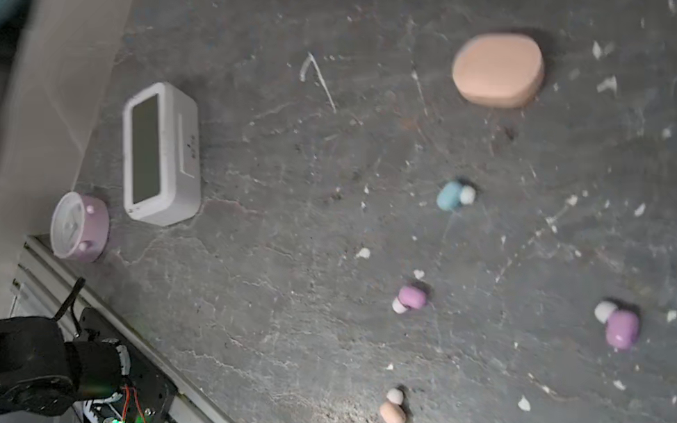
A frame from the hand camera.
Q1. Please report the distance between the lens and the point at (634,125). Answer in a sentence.
A1. The distance from the camera to the point at (634,125) comes out to 31.8 cm.

Q2. Check whether the distance from the camera to the point at (637,242) exceeds 13 cm. (yes/no)
A2. yes

Q3. Please estimate how far the point at (346,301) lies from the point at (634,125). Answer in a sentence.
A3. Measured in 3D, the distance from the point at (346,301) to the point at (634,125) is 22.9 cm.

Q4. Find the depth of the point at (600,369). Answer in a sentence.
A4. The estimated depth of the point at (600,369) from the camera is 29.2 cm.

Q5. does the point at (513,31) sit closer to the lens than the point at (242,335) does
(yes/no)
A5. yes

Q6. From the camera, how far is the point at (497,95)? Answer in a sentence.
A6. Measured from the camera, the point at (497,95) is 34.3 cm away.

Q7. how far between the point at (242,335) and the point at (637,242)
Answer in a sentence.
A7. A string stretched from the point at (242,335) to the point at (637,242) would measure 32.6 cm.

